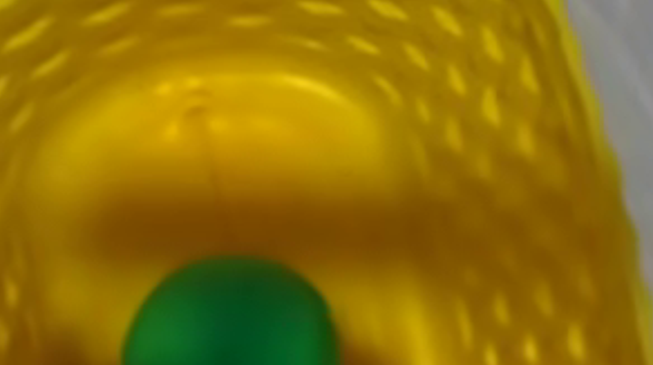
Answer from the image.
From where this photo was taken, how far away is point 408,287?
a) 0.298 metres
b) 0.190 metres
a
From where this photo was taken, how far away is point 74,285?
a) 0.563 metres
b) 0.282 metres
b
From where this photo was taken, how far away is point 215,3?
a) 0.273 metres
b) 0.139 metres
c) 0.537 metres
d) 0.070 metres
a
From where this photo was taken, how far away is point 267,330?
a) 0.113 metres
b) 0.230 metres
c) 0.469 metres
b
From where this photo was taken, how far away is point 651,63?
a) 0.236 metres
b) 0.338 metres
b
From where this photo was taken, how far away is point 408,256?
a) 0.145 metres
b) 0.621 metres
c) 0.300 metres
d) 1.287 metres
c
